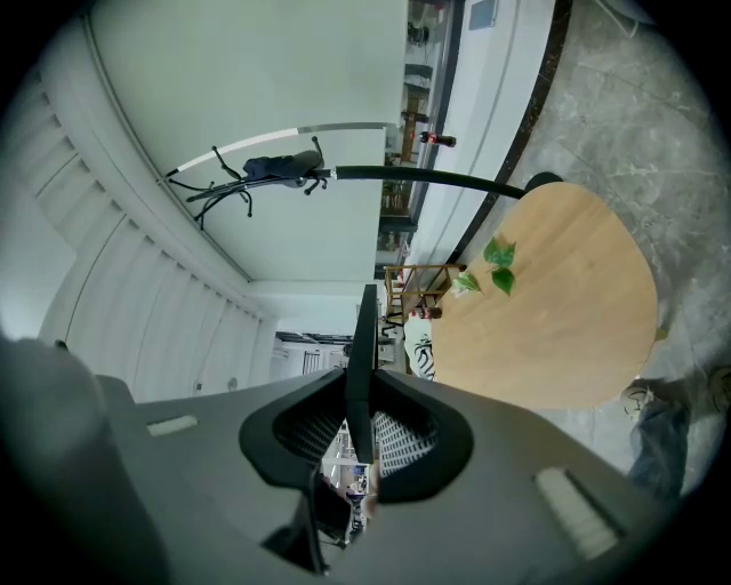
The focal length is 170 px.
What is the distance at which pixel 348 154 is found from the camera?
2.975ft

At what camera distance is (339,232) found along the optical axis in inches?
59.49

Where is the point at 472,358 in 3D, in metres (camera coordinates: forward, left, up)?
(0.572, -0.430, -0.271)

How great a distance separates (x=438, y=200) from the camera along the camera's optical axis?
1.026 m

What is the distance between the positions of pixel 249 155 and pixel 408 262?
1687 mm

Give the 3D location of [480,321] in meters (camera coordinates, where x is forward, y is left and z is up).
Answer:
(0.542, -0.429, -0.121)

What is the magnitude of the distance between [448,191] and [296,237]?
1318mm

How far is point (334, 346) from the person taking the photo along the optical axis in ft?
21.440

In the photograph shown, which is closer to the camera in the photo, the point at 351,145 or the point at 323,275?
the point at 351,145

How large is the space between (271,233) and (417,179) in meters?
1.424

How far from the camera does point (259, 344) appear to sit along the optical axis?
2.908 metres

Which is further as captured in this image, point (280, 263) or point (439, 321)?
point (280, 263)

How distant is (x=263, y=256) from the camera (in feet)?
5.975

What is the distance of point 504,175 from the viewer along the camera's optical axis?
738 mm

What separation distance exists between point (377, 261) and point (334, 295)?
0.734 m

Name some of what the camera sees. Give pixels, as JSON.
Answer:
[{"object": "bench", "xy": [549, 320]}]

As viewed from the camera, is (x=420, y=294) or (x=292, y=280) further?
(x=292, y=280)

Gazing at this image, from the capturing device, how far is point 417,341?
1580mm
